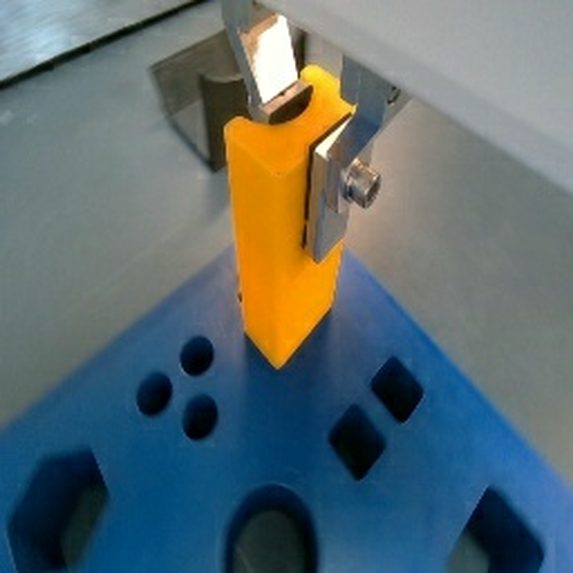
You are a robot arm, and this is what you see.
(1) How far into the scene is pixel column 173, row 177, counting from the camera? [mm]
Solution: About 327 mm from the camera.
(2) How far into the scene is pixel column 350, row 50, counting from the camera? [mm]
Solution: About 78 mm from the camera.
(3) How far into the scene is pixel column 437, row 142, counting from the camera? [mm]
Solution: About 363 mm from the camera.
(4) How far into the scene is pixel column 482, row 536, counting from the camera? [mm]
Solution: About 193 mm from the camera.
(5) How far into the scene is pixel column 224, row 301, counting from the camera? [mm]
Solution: About 209 mm from the camera.
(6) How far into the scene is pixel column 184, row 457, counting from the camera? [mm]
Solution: About 169 mm from the camera.
